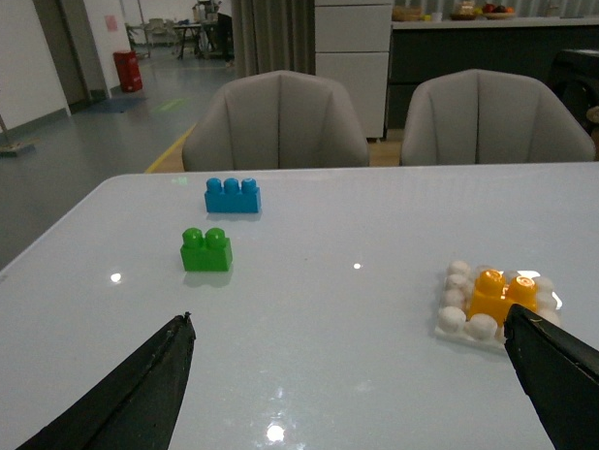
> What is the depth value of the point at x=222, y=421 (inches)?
13.9 in
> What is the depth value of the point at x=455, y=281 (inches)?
18.4 in
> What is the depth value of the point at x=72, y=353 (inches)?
17.0 in
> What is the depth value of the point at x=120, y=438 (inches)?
2.9 in
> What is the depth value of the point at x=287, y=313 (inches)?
18.6 in
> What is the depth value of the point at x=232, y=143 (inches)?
40.8 in
